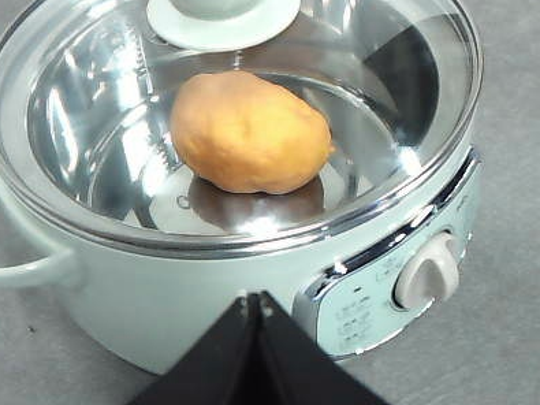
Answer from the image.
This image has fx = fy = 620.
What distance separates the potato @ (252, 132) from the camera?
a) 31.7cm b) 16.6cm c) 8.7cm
a
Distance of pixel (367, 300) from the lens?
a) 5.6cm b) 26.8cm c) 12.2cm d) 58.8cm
b
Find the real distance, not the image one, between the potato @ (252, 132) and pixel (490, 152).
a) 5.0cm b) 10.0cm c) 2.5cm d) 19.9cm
d
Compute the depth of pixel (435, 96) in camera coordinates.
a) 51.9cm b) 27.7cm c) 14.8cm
b
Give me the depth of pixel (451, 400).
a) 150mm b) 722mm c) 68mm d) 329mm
d
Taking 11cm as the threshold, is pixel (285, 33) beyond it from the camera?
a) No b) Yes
b
